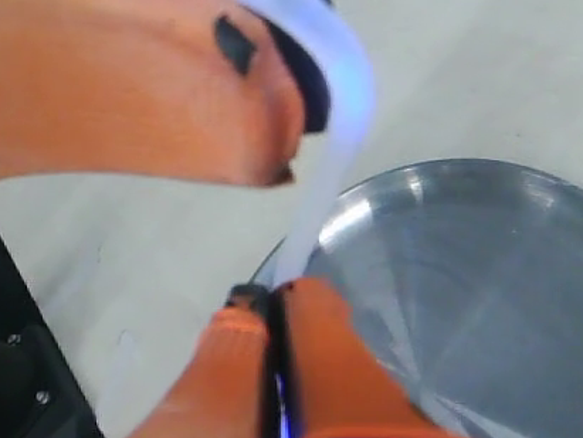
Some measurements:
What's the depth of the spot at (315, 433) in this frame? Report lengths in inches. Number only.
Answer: 3.0
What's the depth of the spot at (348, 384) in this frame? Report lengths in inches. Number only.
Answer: 3.4
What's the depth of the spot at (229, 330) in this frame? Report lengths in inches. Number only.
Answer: 3.9
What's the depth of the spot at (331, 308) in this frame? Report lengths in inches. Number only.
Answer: 4.2
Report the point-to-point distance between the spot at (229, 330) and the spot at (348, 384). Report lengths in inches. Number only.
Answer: 0.8
